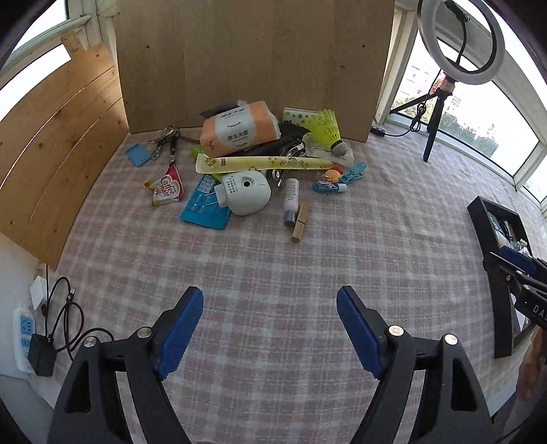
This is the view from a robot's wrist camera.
**Question:** Please estimate how far the point located at (300, 225) lies from the point located at (291, 196). Answer in cm.
**Answer:** Best guess: 4.2 centimetres.

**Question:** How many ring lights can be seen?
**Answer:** Just one

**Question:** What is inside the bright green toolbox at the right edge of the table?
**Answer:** The open box at the right edge is black, not bright green, and it holds various small items.

**Question:** From this vantage point, how far off is the point located at (328, 128) (cm)?
**Answer:** Maybe 30.0 centimetres.

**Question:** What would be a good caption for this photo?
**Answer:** A robot gripper faces a wooden table with a pile of assorted small items near its far side.

